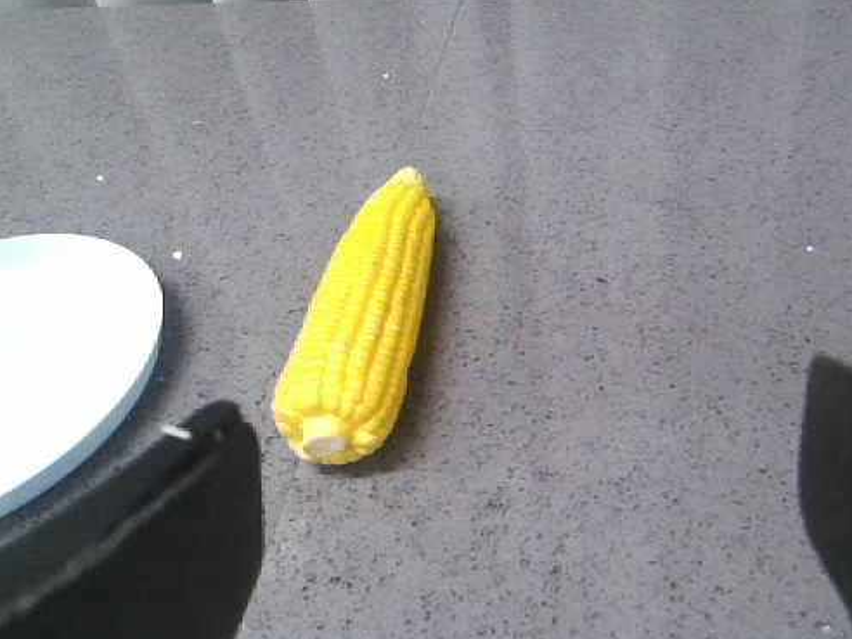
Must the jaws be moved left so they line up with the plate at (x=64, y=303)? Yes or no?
yes
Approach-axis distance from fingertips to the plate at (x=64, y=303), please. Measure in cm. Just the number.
29.4
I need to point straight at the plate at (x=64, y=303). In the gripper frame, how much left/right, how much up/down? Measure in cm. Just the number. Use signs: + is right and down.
(-23.5, 12.0)
